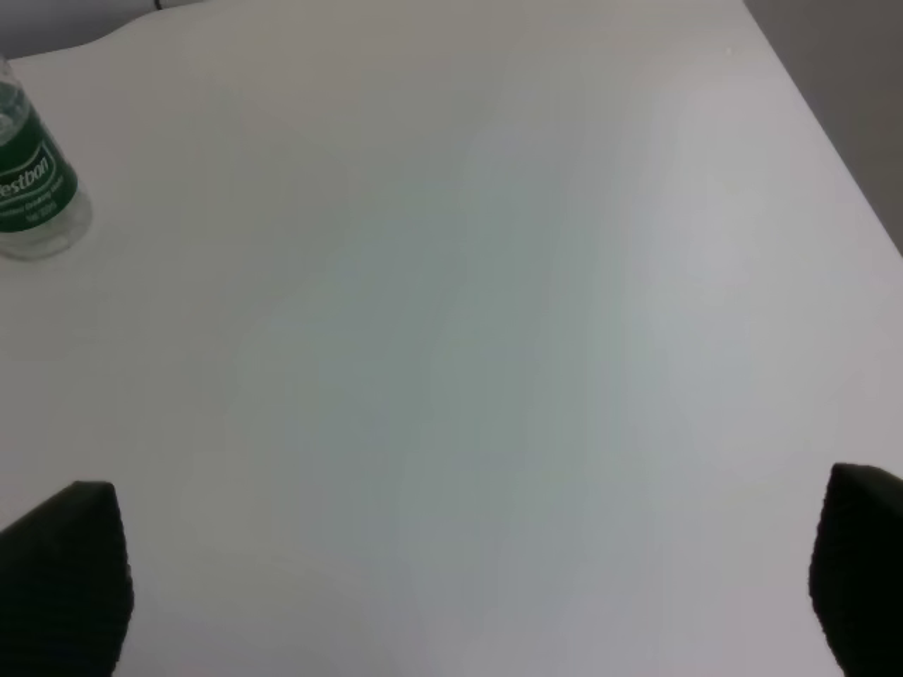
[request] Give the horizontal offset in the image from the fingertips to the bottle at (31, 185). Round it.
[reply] 18 cm left
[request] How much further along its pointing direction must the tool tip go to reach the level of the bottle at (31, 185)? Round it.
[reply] Approximately 28 cm
